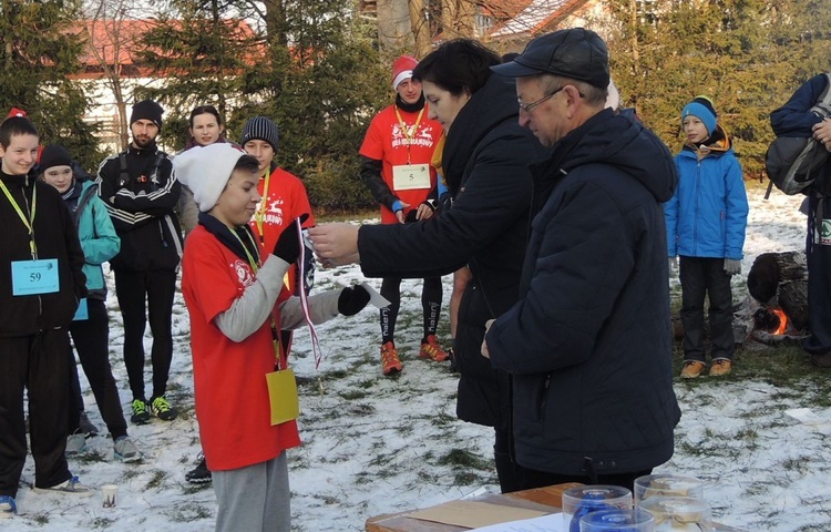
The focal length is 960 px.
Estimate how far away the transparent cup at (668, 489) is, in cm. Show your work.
Endpoints: (633, 489), (702, 484)
True size: about 15.0 cm
Apparent size = sqrt((702 - 633)^2 + (489 - 484)^2) = 69 px
Depth = focal length * true size / apparent size = 960 * 15.0 / 69 = 208.7 cm
